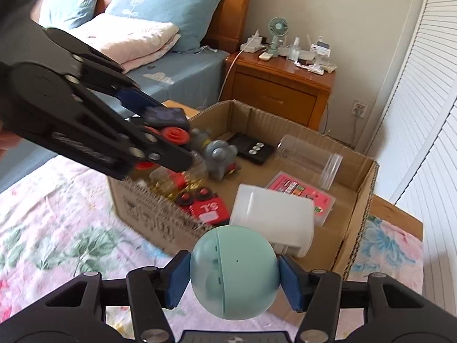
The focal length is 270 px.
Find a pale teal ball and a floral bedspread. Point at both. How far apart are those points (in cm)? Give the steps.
Pale teal ball: pixel (234, 271), depth ≈ 12.4 cm
Floral bedspread: pixel (45, 237), depth ≈ 26.4 cm
Gap in the image plane ≈ 22.8 cm
Depth gap = 26.4 − 12.4 = 14.0 cm
Total distance = √(gap in the image plane² + depth gap²) = √(22.8² + 14.0²) = 26.8 cm
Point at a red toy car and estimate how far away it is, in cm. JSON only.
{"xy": [205, 206], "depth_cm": 28.2}
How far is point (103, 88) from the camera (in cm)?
18.3
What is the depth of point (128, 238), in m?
0.286
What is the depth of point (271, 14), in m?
1.204
